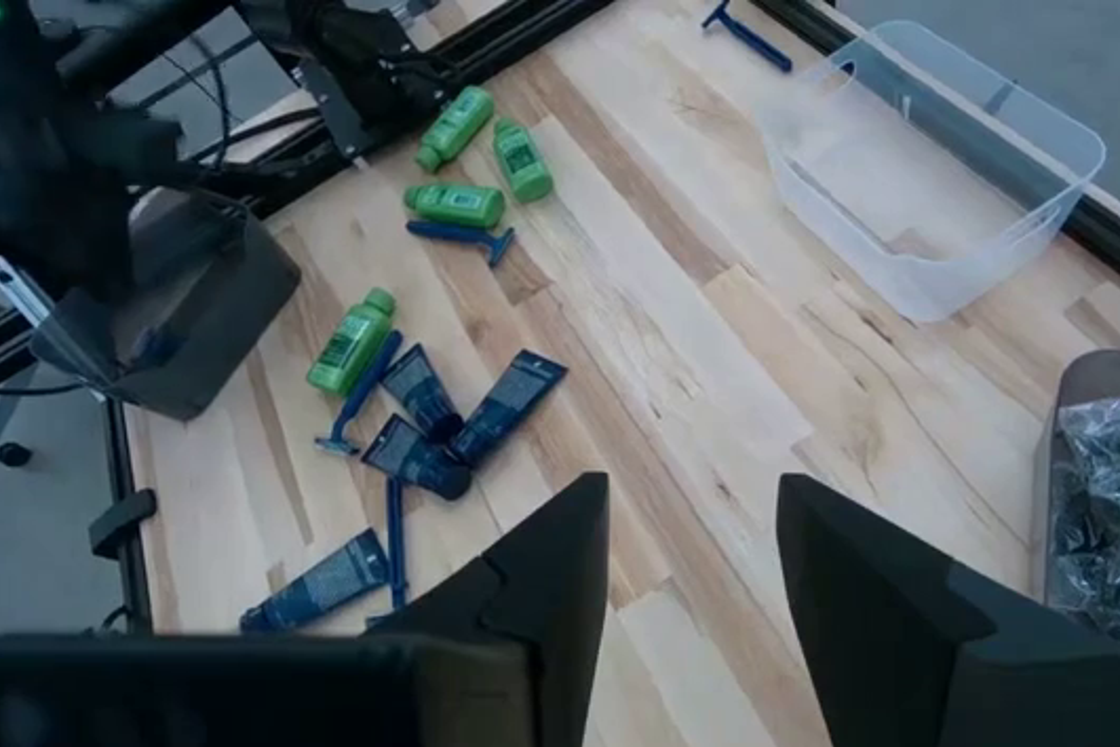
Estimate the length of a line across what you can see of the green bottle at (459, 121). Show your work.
True size ≈ 9.6 cm
Edges: (423, 165), (484, 93)
Size in the image = sqrt((484 - 423)^2 + (165 - 93)^2) = 94 px
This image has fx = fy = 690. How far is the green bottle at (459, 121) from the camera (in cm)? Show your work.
Distance = focal length * true size / size in the image = 690 * 9.6 / 94 = 70.5 cm
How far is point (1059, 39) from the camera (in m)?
1.703
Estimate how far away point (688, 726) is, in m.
0.401
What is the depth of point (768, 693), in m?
0.399
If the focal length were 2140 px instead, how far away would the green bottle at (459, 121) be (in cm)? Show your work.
Distance = focal length * true size / size in the image = 2140 * 9.6 / 94 = 218.6 cm
